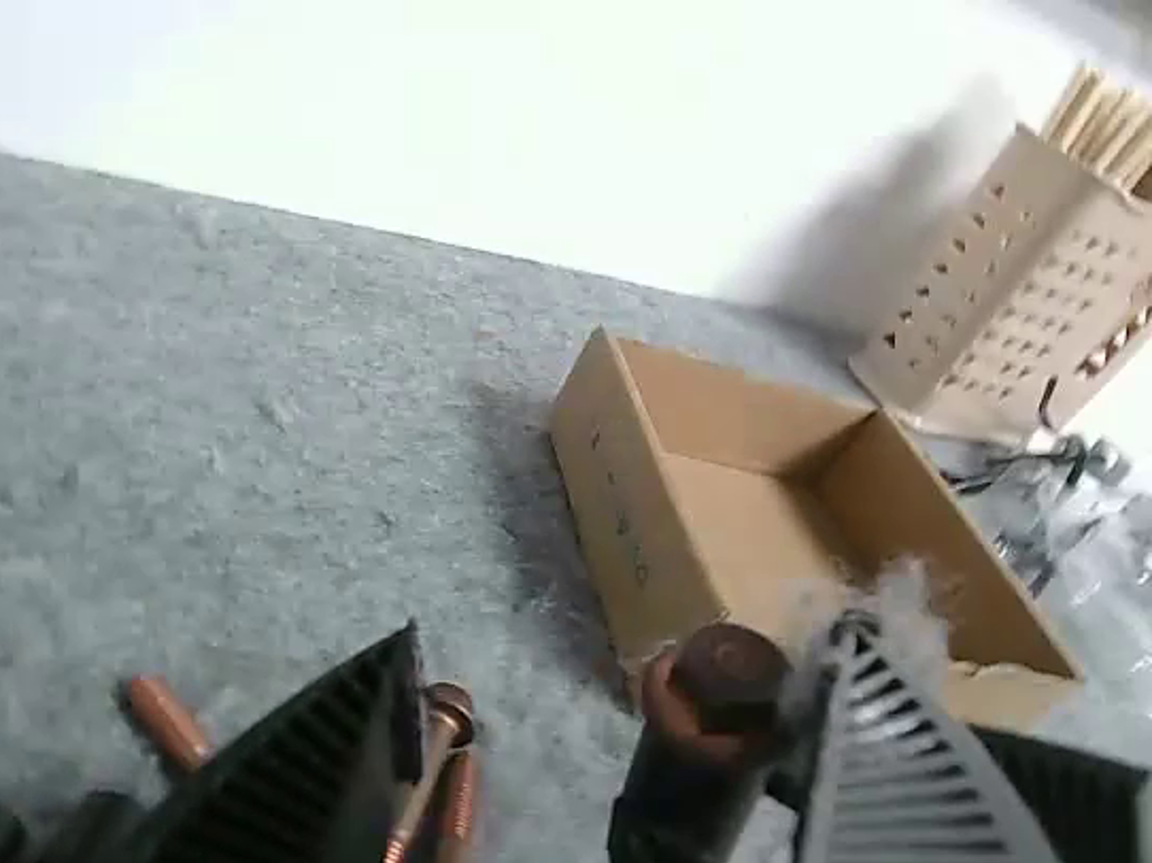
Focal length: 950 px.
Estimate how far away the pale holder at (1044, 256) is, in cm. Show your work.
Physical span ≈ 15.7 cm
Edges: (945, 432), (1104, 179)
Apparent span = √((1104 - 945)² + (432 - 179)²) = 299 px
Distance from the camera = focal length · physical span / apparent span = 950 · 15.7 / 299 = 49.9 cm
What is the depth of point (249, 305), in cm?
38.7
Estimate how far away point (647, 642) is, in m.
0.295
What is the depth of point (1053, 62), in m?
0.549
